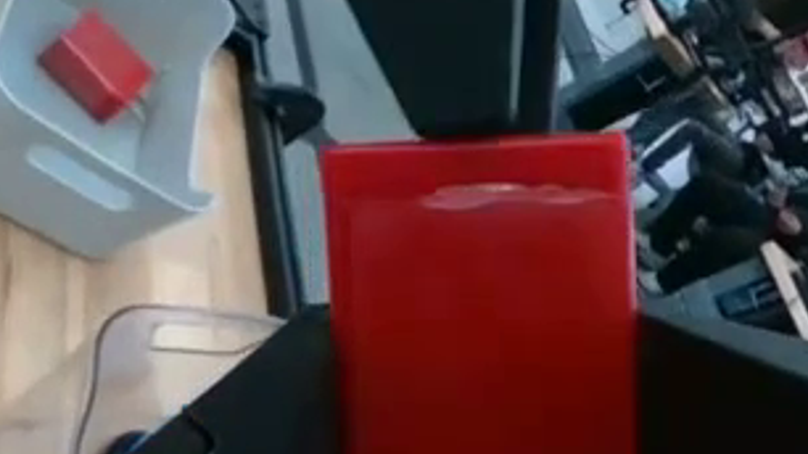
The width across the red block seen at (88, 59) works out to 5.5 centimeters.
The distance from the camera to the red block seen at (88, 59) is 51.9 centimeters.
